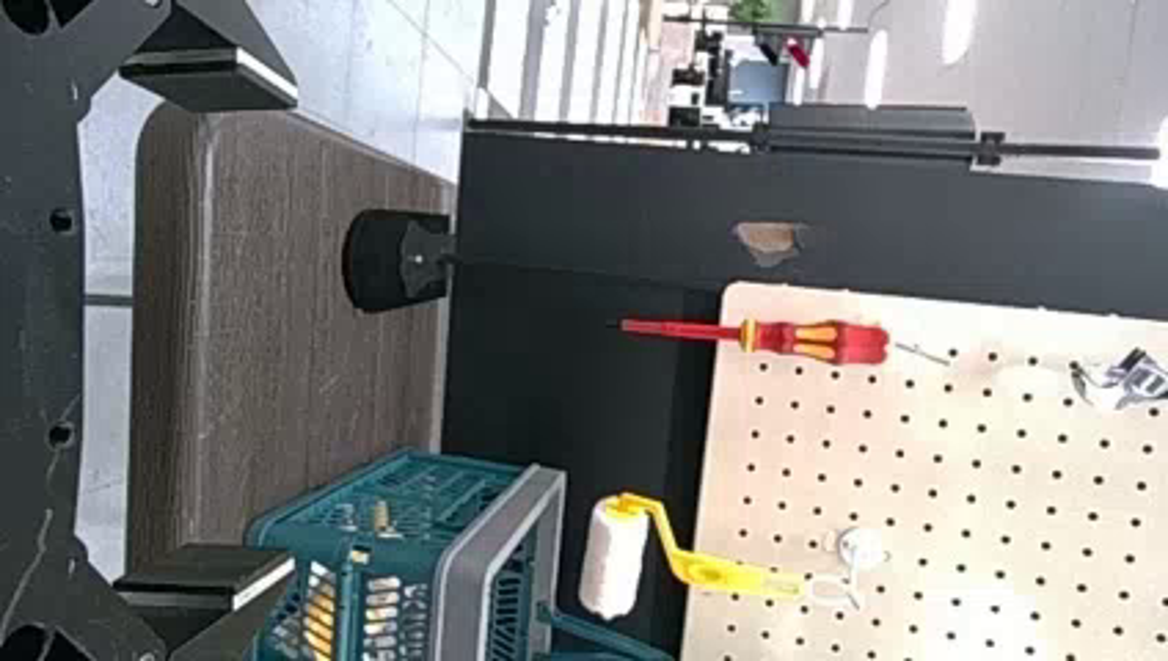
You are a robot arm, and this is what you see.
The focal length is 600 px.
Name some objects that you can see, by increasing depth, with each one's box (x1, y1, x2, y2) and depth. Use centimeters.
- teal plastic basket: [248, 452, 669, 661]; 34.6 cm
- red yellow screwdriver: [620, 319, 890, 364]; 40.6 cm
- yellow paint roller: [578, 493, 804, 620]; 42.2 cm
- wooden pegboard: [683, 284, 1168, 661]; 47.2 cm
- white pegboard hook: [807, 529, 890, 611]; 49.2 cm

